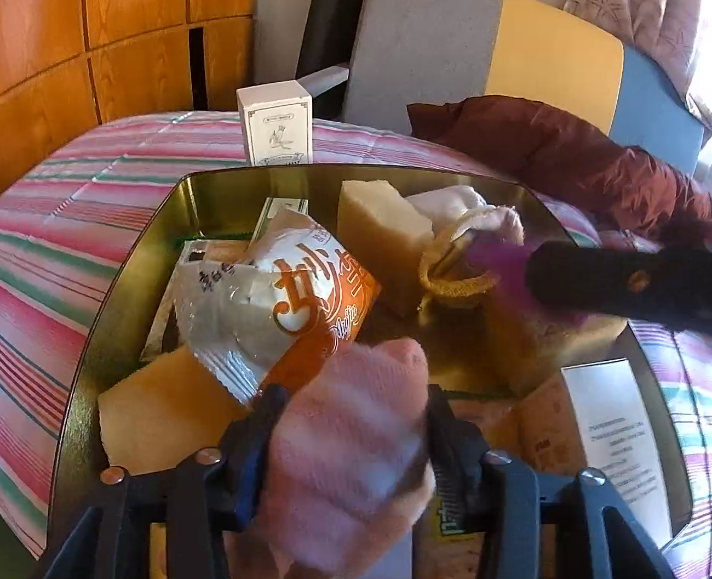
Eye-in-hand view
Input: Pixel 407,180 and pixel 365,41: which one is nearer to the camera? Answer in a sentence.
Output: Pixel 407,180 is closest.
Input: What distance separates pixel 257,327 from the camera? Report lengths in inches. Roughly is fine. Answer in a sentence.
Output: The depth is 5 inches.
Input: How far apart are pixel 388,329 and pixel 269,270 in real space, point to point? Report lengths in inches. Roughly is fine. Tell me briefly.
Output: roughly 3 inches
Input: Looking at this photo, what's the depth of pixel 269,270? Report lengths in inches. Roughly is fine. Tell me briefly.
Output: Approximately 5 inches.
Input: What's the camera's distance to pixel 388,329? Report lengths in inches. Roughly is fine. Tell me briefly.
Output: 7 inches, roughly.
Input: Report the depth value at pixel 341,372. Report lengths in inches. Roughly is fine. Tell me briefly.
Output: Around 4 inches.
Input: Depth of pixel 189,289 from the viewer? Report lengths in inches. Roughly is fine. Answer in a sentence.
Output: That's 5 inches.
